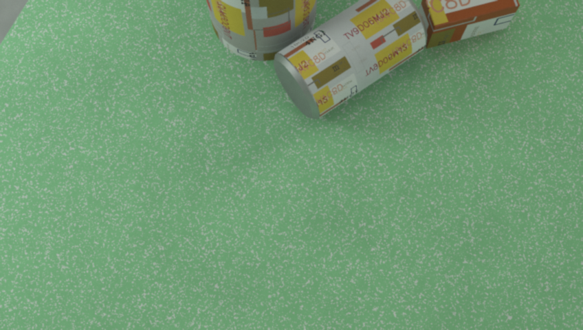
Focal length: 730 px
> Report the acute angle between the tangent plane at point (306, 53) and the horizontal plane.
15°
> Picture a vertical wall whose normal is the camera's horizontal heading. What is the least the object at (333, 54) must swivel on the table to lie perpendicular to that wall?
56°
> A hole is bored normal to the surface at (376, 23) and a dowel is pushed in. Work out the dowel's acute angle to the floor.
85°
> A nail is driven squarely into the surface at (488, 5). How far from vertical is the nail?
0°
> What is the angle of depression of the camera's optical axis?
73°
